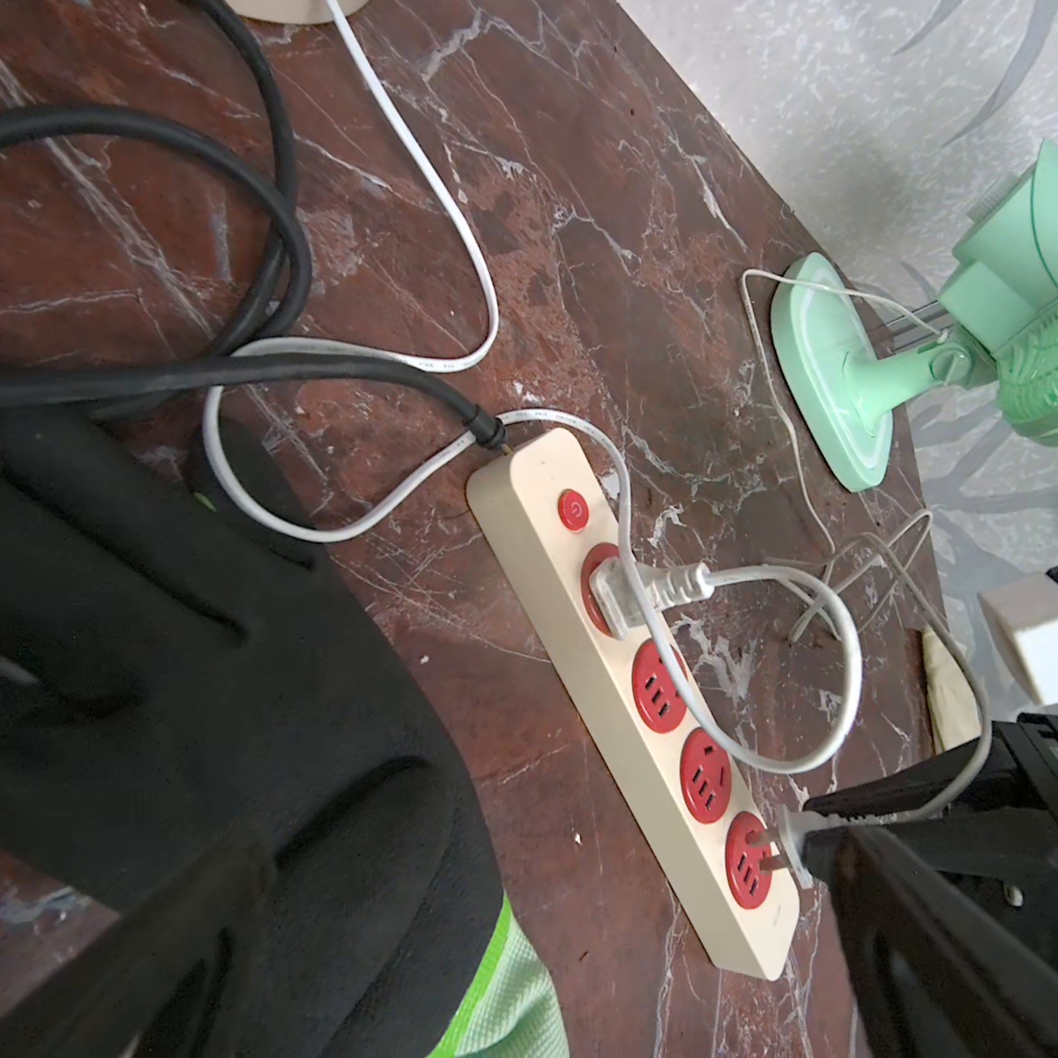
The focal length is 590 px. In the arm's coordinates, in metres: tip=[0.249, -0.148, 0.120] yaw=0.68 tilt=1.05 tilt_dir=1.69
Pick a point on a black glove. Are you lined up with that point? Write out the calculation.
Black glove: pixel (117, 642)
Spot straight below the gripper: (299, 821)
Offset right in the picture: about -0.052 m
Offset up in the picture: about 0.039 m
Picture right, in the arm's axes = (cos(yaw), sin(yaw)) = (cos(0.68), sin(0.68)) = (0.778, 0.629)
Picture up, in the arm's axes = (-sin(yaw), cos(yaw)) = (-0.629, 0.778)
Move = offset right * picture right + offset up * picture up = -0.052 * (0.778, 0.629) + 0.039 * (-0.629, 0.778) = (-0.065, -0.002) m
Target = tip + move = (0.249, -0.148) + (-0.065, -0.002) = (0.184, -0.150) m
Length of the move = sqrt((-0.065)^2 + (-0.002)^2) = 0.065 m
Lined up (within 0.02 m)? 0.065 >= 0.02, so no
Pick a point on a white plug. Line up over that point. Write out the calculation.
White plug: pixel (622, 589)
Spot straight below the gripper: (299, 821)
Offset right in the picture: about 0.098 m
Offset up in the picture: about 0.072 m
Picture right, in the arm's axes = (cos(yaw), sin(yaw)) = (cos(0.68), sin(0.68)) = (0.778, 0.629)
Picture up, in the arm's axes = (-sin(yaw), cos(yaw)) = (-0.629, 0.778)
Move = offset right * picture right + offset up * picture up = 0.098 * (0.778, 0.629) + 0.072 * (-0.629, 0.778) = (0.031, 0.118) m
Target = tip + move = (0.249, -0.148) + (0.031, 0.118) = (0.280, -0.030) m
Length of the move = sqrt(0.031^2 + 0.118^2) = 0.122 m
Already lined up (within 0.02 m)? 0.122 >= 0.02, so no
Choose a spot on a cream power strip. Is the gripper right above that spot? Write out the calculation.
Cream power strip: pixel (531, 551)
Spot straight below the gripper: (299, 821)
Offset right in the picture: about 0.073 m
Offset up in the picture: about 0.087 m
Picture right, in the arm's axes = (cos(yaw), sin(yaw)) = (cos(0.68), sin(0.68)) = (0.778, 0.629)
Picture up, in the arm's axes = (-sin(yaw), cos(yaw)) = (-0.629, 0.778)
Move = offset right * picture right + offset up * picture up = 0.073 * (0.778, 0.629) + 0.087 * (-0.629, 0.778) = (0.002, 0.114) m
Target = tip + move = (0.249, -0.148) + (0.002, 0.114) = (0.251, -0.034) m
Length of the move = sqrt(0.002^2 + 0.114^2) = 0.114 m
Lined up (within 0.02 m)? 0.114 >= 0.02, so no
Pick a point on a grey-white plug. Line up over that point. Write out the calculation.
Grey-white plug: pixel (793, 828)
Spot straight below the gripper: (299, 821)
Offset right in the picture: about 0.177 m
Offset up in the picture: about -0.009 m
Picture right, in the arm's axes = (cos(yaw), sin(yaw)) = (cos(0.68), sin(0.68)) = (0.778, 0.629)
Picture up, in the arm's axes = (-sin(yaw), cos(yaw)) = (-0.629, 0.778)
Move = offset right * picture right + offset up * picture up = 0.177 * (0.778, 0.629) + (-0.009) * (-0.629, 0.778) = (0.143, 0.104) m
Target = tip + move = (0.249, -0.148) + (0.143, 0.104) = (0.392, -0.044) m
Length of the move = sqrt(0.143^2 + 0.104^2) = 0.177 m
Already lined up (within 0.02 m)? 0.177 >= 0.02, so no
